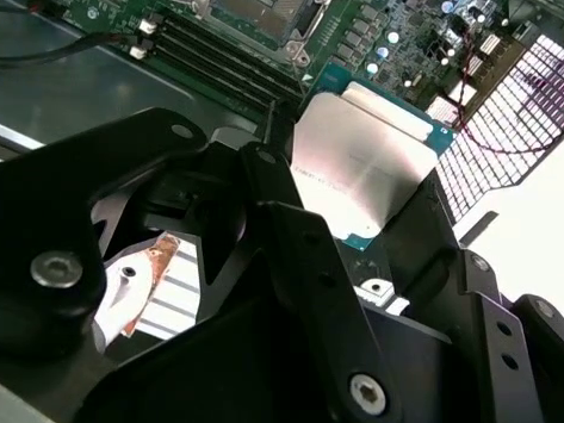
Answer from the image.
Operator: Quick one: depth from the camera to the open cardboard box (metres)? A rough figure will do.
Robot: No open cardboard box in this image.
